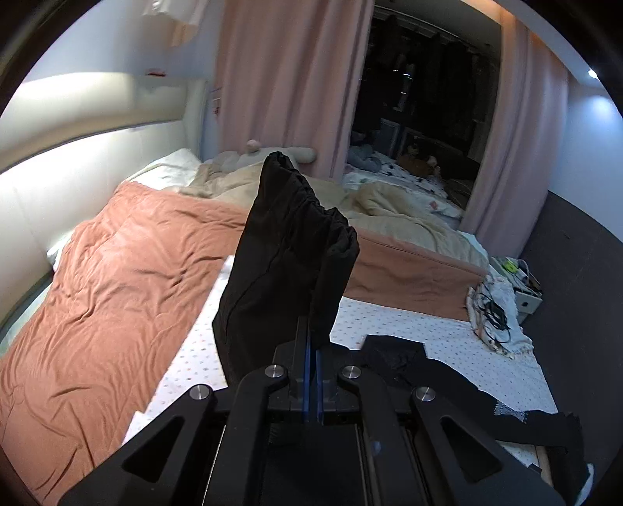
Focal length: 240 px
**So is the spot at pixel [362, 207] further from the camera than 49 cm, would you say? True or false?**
True.

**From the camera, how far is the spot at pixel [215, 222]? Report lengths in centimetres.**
68.9 cm or so.

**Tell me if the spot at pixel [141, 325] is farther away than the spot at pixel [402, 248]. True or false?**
False.

